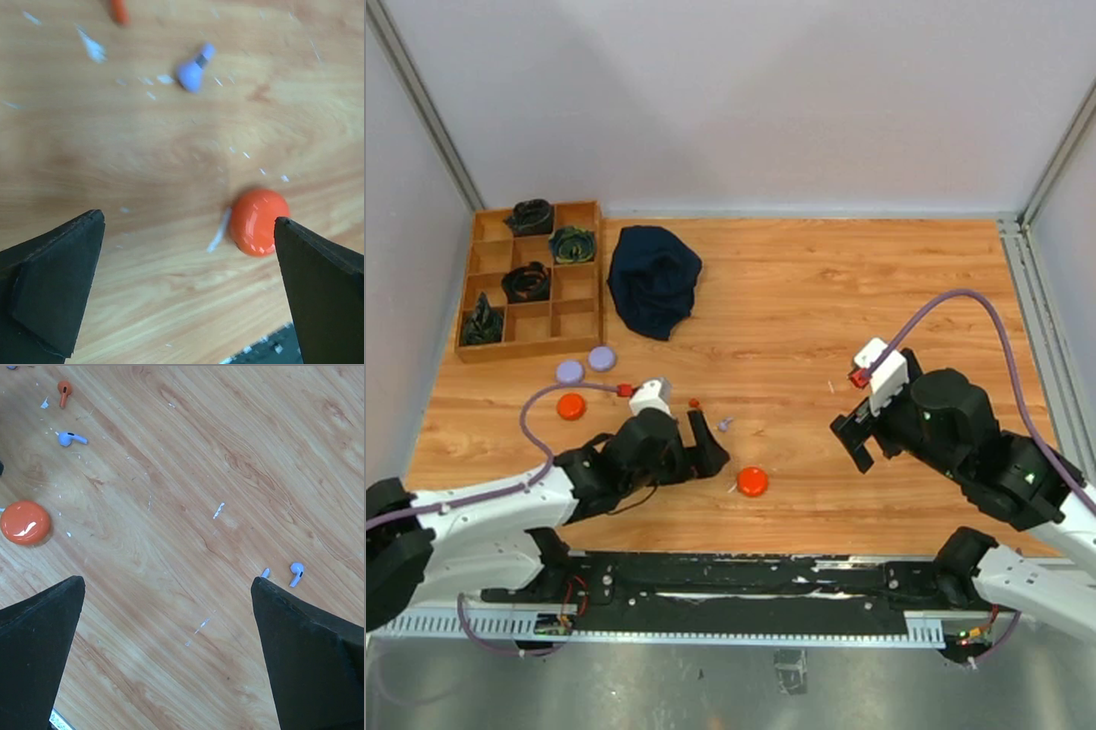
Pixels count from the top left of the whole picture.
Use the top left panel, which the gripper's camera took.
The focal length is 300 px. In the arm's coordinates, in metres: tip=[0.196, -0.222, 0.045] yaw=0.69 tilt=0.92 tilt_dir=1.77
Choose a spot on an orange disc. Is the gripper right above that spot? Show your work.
Orange disc: pixel (259, 220)
Spot straight below the gripper: (156, 209)
Gap right in the image ≈ 0.067 m
Gap up in the image ≈ -0.010 m
Image right, in the arm's axes = (cos(yaw), sin(yaw)) = (cos(0.69), sin(0.69)) = (0.771, 0.637)
Image up, in the arm's axes = (-sin(yaw), cos(yaw)) = (-0.637, 0.771)
Move = gap right × image right + gap up × image up = 0.067 × (0.771, 0.637) + (-0.010) × (-0.637, 0.771) = (0.058, 0.035) m
New position = tip + move = (0.196, -0.222) + (0.058, 0.035) = (0.254, -0.187) m
Distance to move = √(0.058² + 0.035²) = 0.068 m
Lined up (within 0.02 m)? 0.068 ≥ 0.02, so no
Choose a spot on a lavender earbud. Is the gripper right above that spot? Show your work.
Lavender earbud: pixel (195, 69)
Spot straight below the gripper: (156, 209)
Gap right in the image ≈ 0.016 m
Gap up in the image ≈ 0.082 m
Image right, in the arm's axes = (cos(yaw), sin(yaw)) = (cos(0.69), sin(0.69)) = (0.771, 0.637)
Image up, in the arm's axes = (-sin(yaw), cos(yaw)) = (-0.637, 0.771)
Move = gap right × image right + gap up × image up = 0.016 × (0.771, 0.637) + 0.082 × (-0.637, 0.771) = (-0.040, 0.073) m
New position = tip + move = (0.196, -0.222) + (-0.040, 0.073) = (0.156, -0.149) m
Distance to move = √((-0.040)² + 0.073²) = 0.083 m
Lined up (within 0.02 m)? 0.083 ≥ 0.02, so no
